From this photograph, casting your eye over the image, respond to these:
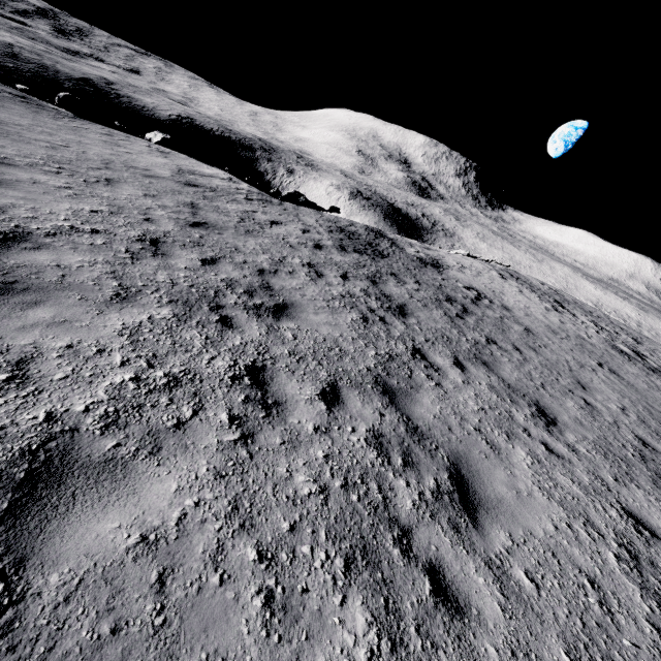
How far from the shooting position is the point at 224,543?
2.32m

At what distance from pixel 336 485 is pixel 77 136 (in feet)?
48.7

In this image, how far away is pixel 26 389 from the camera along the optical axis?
9.02 feet

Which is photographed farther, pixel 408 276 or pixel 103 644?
pixel 408 276

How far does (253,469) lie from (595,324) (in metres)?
25.9

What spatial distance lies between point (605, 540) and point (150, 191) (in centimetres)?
1207

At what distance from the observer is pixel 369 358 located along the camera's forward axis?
19.6ft

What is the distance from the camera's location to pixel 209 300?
5.45 m

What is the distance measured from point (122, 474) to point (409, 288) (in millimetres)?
10284

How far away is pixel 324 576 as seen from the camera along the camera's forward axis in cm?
241

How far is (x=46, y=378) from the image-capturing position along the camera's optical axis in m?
2.92

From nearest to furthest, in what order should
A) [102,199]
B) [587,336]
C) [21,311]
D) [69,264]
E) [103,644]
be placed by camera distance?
[103,644], [21,311], [69,264], [102,199], [587,336]

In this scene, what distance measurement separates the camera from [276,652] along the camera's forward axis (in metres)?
1.93

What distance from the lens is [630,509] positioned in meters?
4.94

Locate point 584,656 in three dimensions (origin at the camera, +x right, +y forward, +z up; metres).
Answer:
(2.05, 2.67, -2.63)

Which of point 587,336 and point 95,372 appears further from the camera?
point 587,336

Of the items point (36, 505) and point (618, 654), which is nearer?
point (36, 505)

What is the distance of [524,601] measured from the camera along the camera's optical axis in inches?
114

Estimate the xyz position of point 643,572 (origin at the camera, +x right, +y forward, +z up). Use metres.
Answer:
(3.67, 3.87, -2.83)

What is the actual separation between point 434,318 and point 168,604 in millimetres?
8911

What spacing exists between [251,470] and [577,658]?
3017 millimetres

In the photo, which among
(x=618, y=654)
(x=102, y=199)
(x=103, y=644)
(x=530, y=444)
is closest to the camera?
(x=103, y=644)

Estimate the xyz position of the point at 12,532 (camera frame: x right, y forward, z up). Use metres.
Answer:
(-1.84, 1.92, -1.17)
